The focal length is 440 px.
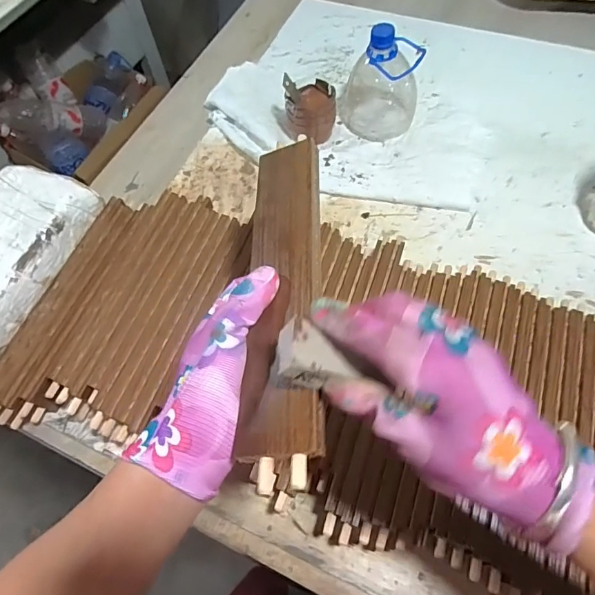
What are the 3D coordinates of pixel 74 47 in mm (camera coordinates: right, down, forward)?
(-721, -810, 1434)

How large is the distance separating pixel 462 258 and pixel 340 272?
0.165 m

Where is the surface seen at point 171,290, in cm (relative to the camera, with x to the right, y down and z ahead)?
(-13.9, -0.8, 48.7)

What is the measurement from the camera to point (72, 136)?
127.6 cm

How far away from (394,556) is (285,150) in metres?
0.374

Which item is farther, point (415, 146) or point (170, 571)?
point (170, 571)

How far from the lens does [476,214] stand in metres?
0.570

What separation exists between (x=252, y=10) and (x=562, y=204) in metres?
0.650

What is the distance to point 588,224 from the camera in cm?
55.5

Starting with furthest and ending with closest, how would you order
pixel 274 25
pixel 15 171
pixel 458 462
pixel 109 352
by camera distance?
pixel 274 25 > pixel 15 171 > pixel 109 352 > pixel 458 462

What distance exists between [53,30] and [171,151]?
3.340ft

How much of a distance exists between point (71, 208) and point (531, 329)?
517mm

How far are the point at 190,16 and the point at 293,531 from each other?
1.705 meters

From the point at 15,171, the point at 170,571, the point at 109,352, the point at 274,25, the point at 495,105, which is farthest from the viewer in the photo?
the point at 170,571

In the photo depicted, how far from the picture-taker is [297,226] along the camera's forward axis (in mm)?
327

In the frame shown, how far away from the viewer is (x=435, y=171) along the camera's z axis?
0.602 meters

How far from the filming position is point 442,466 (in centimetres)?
21.3

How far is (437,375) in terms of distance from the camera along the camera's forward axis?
20.8 cm

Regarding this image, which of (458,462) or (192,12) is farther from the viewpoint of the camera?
(192,12)

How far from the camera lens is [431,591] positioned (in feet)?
1.272

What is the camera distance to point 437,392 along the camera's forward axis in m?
0.208

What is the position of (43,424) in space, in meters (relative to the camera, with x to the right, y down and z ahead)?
(-0.277, 0.139, 0.482)

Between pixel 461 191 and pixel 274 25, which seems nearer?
pixel 461 191
